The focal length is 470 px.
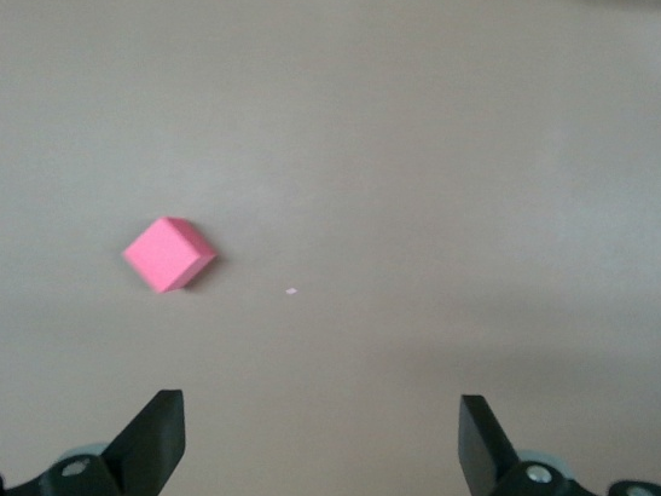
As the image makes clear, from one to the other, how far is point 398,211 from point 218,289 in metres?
0.233

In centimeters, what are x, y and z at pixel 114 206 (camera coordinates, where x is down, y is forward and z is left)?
(-5.0, 56.9, 25.8)

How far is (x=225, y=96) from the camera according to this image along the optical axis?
560mm

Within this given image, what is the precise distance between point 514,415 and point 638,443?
153mm

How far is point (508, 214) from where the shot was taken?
0.545m

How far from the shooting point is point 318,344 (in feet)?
1.831

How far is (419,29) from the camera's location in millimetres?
546

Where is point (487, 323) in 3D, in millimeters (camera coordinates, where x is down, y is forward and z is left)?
(89, 548, -187)

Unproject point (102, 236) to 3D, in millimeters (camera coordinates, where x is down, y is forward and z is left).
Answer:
(-14, 570, 272)

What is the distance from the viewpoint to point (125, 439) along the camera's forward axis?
0.121 meters

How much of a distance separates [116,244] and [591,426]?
1.991ft

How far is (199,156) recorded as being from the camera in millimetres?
562

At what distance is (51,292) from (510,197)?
560 mm

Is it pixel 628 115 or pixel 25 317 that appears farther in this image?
pixel 25 317

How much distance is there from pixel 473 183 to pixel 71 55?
19.87 inches

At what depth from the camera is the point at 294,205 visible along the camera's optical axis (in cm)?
55.7

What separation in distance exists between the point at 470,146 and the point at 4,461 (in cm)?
67.2

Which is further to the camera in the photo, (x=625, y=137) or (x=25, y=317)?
(x=25, y=317)

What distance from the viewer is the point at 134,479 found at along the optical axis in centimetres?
12.1

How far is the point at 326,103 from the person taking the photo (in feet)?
1.816
